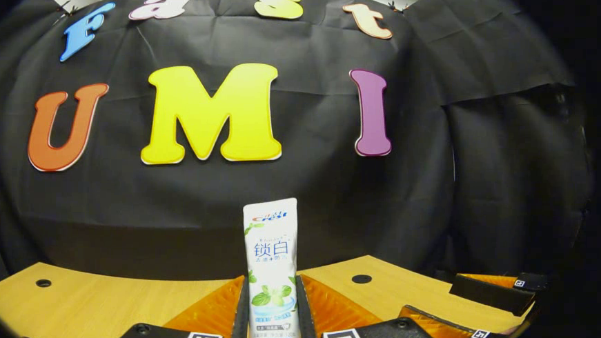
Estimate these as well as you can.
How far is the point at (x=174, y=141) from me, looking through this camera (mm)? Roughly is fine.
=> approx. 461 mm
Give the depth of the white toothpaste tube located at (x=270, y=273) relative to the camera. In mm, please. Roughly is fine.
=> approx. 117 mm
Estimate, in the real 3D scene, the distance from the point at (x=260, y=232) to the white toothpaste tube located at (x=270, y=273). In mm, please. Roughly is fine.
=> approx. 30 mm
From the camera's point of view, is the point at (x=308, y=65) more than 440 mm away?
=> yes
